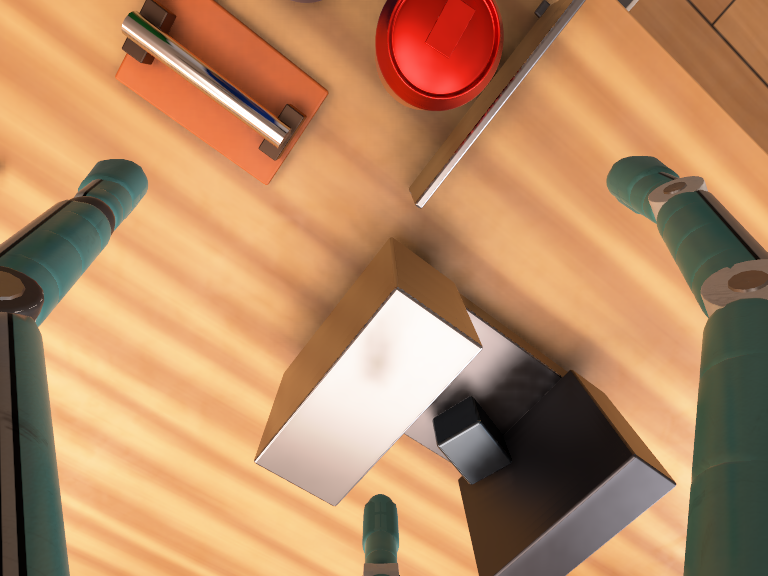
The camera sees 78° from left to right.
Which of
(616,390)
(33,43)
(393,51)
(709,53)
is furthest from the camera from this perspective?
(709,53)

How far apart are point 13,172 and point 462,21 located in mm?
331

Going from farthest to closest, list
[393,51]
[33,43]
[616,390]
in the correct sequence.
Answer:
[616,390] → [33,43] → [393,51]

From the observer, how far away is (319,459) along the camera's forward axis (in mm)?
278

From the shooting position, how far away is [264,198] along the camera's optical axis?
13.83 inches

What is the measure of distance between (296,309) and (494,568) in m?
0.236

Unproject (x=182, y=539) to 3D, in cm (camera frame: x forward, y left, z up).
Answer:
(47.3, 20.2, -25.3)

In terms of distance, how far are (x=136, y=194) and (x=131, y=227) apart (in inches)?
9.58

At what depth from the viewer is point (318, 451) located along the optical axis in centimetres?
27.6

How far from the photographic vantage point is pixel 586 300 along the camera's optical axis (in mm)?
386

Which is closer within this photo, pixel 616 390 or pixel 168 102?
pixel 168 102

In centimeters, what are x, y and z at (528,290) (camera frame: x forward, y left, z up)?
(38.2, -11.7, -0.2)

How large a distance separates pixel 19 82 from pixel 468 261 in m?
0.340

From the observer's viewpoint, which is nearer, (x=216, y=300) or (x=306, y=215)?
(x=306, y=215)

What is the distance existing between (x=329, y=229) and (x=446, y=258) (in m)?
0.094

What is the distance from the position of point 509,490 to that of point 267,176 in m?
0.292

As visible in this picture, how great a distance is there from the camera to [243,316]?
1.266 ft

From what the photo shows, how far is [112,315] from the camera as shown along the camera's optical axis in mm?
383

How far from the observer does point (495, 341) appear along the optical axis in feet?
1.195

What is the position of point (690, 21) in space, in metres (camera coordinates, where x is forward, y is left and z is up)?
(0.998, -0.650, 0.565)

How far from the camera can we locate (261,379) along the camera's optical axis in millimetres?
408

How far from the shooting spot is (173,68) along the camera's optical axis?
11.32 inches

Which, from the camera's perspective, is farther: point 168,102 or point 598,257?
point 598,257
